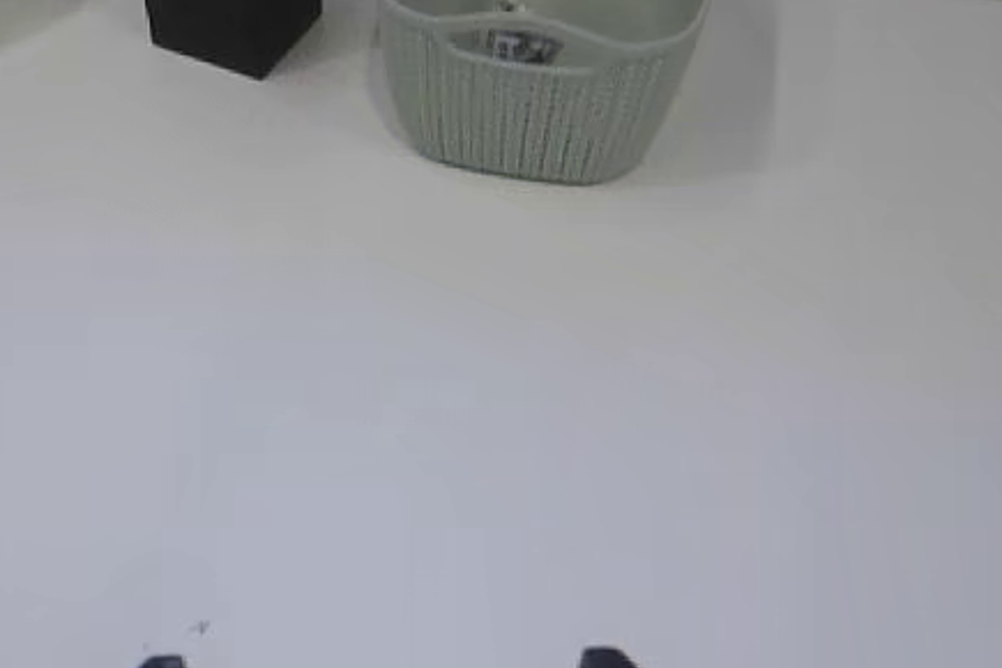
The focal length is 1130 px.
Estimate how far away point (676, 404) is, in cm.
48.3
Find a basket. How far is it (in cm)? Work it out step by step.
Pixel: (544, 111)
Endpoints: (385, 61), (687, 61)
Apparent size = 687 - 385 = 302 px
True size ~ 13.6 cm
Distance from the camera = focal length * true size / apparent size = 1130 * 13.6 / 302 = 50.9 cm
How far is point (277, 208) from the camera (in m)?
0.554
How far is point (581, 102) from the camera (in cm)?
50.8
